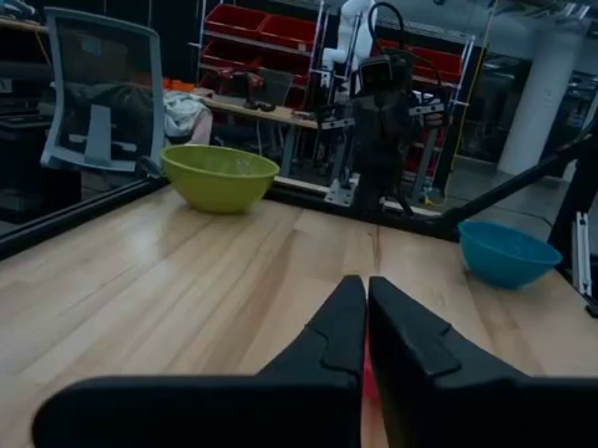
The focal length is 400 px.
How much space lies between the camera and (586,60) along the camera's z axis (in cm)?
435.8

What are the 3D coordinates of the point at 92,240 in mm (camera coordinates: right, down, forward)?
(-257, 21, 529)

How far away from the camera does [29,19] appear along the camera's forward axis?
325.7cm

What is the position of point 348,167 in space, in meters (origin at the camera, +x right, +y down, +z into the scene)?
(0.096, -0.109, 0.773)

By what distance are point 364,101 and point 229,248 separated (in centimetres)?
27.8

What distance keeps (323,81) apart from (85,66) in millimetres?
1428

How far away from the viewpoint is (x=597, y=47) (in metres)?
4.322

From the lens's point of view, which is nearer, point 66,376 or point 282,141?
point 66,376

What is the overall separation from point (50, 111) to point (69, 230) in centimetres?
251.4

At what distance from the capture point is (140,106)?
1.894 metres

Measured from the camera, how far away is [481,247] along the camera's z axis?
0.573 m

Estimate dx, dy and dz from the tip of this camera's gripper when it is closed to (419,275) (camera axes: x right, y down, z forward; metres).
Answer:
(0.158, 0.056, 0.475)

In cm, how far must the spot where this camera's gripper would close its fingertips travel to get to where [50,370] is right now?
31.1

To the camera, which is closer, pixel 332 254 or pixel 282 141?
pixel 332 254

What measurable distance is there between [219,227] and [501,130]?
16.322ft

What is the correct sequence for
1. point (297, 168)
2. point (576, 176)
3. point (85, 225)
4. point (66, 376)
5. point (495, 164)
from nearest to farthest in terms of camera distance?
point (66, 376) → point (85, 225) → point (576, 176) → point (297, 168) → point (495, 164)

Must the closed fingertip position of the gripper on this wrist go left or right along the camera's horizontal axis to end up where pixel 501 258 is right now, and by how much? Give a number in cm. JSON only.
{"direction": "right", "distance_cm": 27.1}

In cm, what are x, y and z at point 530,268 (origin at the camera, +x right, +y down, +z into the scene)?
(33.2, 6.3, 54.8)

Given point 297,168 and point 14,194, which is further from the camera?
point 297,168

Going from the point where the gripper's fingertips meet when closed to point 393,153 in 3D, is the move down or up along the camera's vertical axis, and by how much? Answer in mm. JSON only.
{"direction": "up", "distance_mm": 145}

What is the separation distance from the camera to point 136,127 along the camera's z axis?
1898mm

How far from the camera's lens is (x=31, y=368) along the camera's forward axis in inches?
12.60

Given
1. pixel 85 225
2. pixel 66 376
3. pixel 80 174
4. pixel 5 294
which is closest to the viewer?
pixel 66 376

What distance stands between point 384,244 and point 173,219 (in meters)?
0.339

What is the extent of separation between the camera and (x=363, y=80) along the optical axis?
1.926ft

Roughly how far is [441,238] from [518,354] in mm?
344

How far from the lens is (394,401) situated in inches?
2.96
